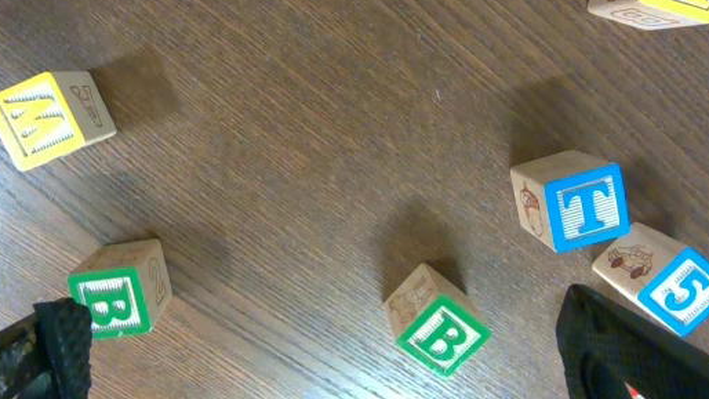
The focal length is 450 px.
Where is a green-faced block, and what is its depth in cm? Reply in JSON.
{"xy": [119, 283], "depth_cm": 18.2}
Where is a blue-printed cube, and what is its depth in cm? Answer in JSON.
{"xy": [568, 193], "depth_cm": 17.5}
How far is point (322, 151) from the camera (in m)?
0.203
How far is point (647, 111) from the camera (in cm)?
20.0
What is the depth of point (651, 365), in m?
0.064
